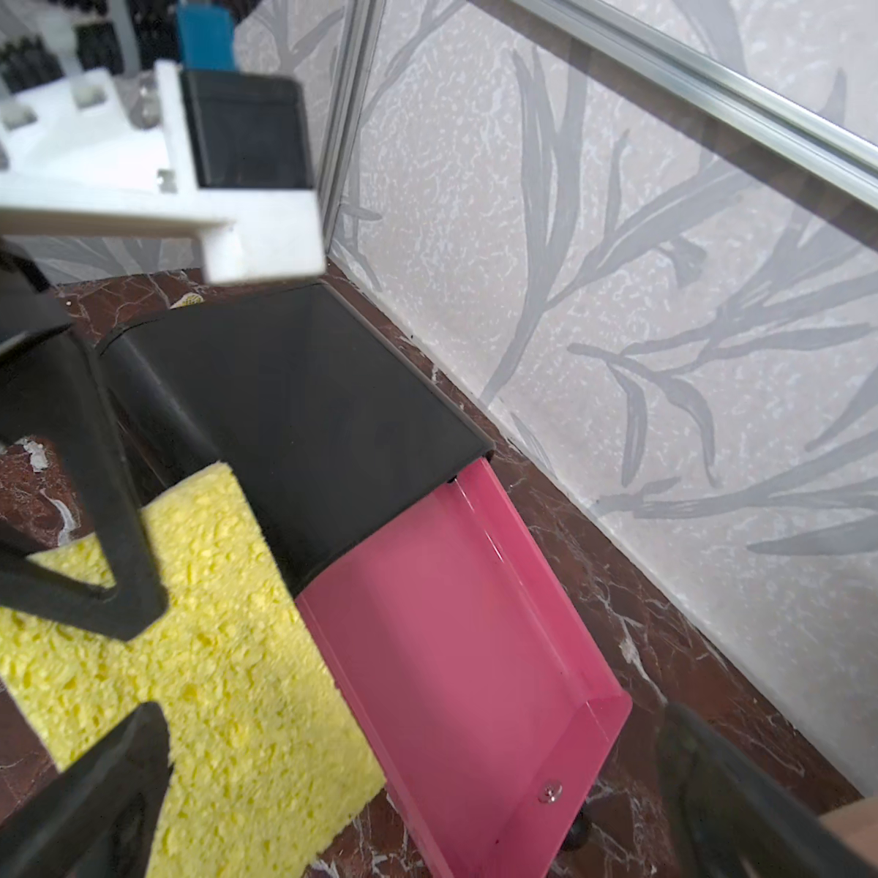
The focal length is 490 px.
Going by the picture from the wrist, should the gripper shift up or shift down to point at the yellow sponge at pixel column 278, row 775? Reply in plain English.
That's a move down.
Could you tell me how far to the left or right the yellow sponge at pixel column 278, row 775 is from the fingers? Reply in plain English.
Looks like 4.1 centimeters left.
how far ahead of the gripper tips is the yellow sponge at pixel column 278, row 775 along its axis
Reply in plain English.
3.1 centimeters ahead.
